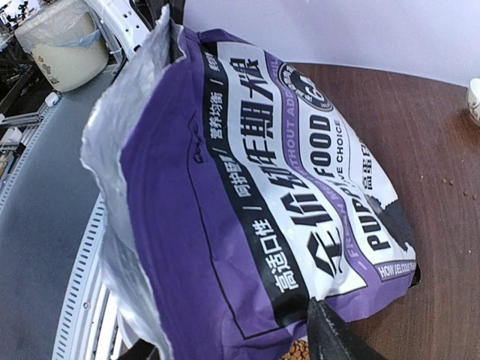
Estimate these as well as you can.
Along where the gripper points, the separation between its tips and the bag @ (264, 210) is 4.3 cm.
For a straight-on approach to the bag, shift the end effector 0.8 cm right and 2.4 cm up.
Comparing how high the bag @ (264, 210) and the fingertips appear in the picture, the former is higher.
